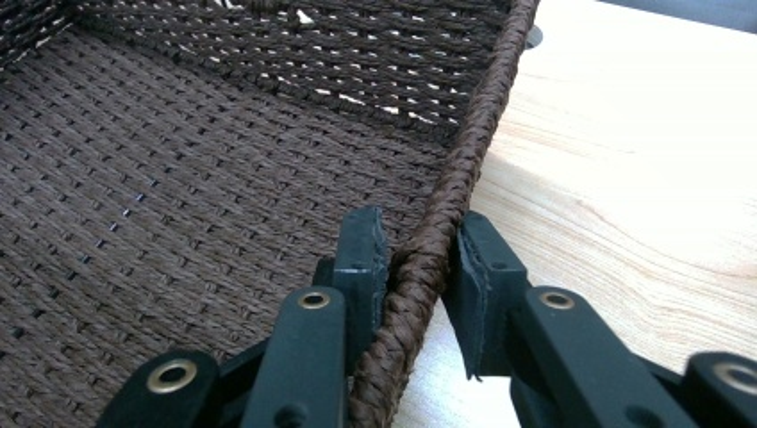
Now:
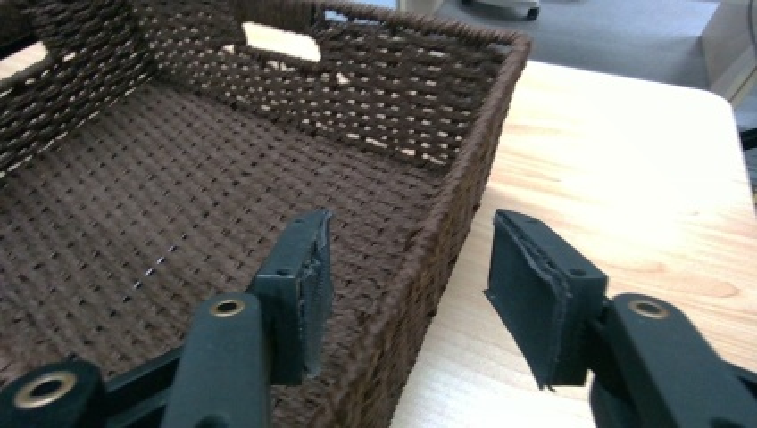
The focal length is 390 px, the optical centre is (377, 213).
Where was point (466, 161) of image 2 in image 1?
moved
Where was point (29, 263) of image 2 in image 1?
out of view
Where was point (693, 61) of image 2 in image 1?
out of view
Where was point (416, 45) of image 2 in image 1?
out of view
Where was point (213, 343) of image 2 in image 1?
on the gripper
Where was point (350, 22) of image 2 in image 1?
out of view
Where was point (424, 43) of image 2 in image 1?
out of view
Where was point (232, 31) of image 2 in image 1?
out of view
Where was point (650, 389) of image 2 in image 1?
on the gripper
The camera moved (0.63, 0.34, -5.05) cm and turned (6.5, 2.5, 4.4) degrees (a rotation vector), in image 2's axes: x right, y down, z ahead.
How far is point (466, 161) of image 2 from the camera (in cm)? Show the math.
Same point in image 1: it moved, so can't triangulate
Depth: about 15.7 cm
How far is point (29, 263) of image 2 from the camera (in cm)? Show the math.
Same point in image 1: out of view, so can't triangulate
Depth: about 27.3 cm
